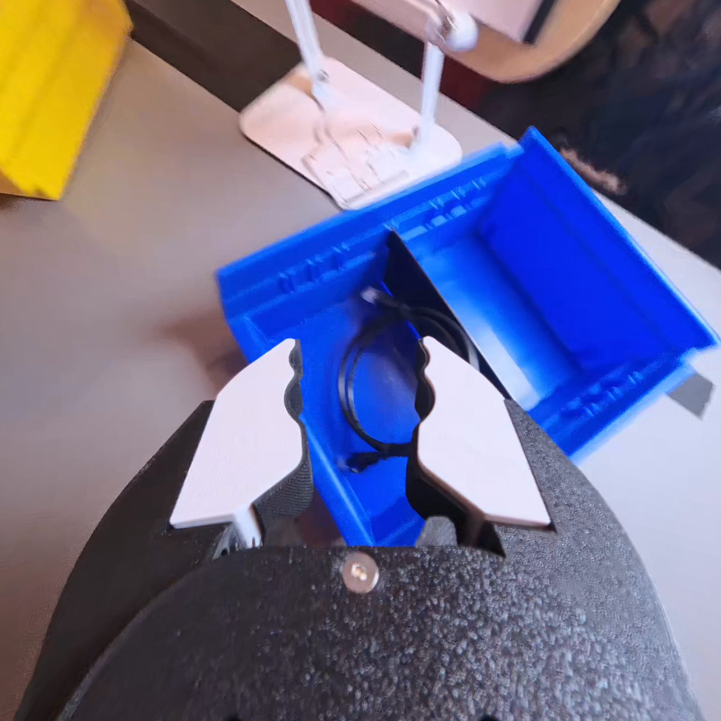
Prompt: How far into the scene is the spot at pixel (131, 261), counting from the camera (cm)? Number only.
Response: 29.7

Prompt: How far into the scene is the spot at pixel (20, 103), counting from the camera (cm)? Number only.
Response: 25.7

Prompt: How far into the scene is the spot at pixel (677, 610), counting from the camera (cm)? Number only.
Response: 25.7

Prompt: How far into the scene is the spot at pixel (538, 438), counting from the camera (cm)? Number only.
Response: 7.9

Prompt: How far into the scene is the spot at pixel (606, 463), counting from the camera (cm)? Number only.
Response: 28.6

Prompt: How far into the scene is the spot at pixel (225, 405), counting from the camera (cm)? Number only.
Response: 8.9

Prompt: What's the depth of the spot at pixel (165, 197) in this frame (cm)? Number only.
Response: 31.8

